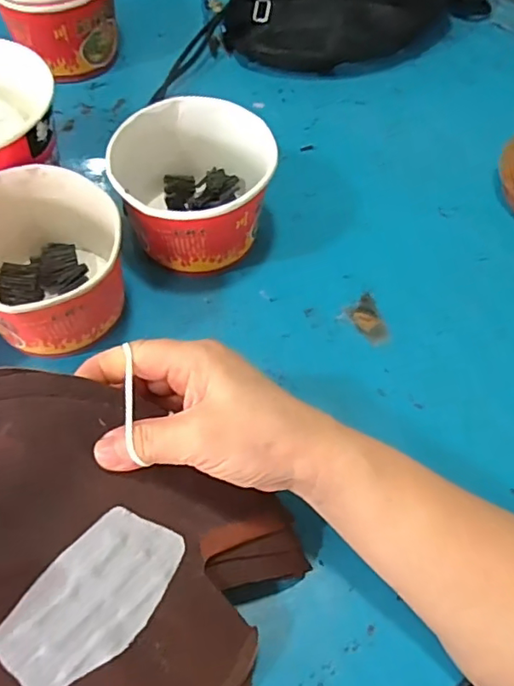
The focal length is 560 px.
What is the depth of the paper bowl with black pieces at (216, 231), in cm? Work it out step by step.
Opposite edges: (192, 95), (192, 273)
Physical size ≈ 13.9 cm
Size in pixels = 273 − 95 = 178 px
Distance from the camera = focal length × physical size ÷ size in pixels = 560 × 13.9 ÷ 178 = 43.7 cm
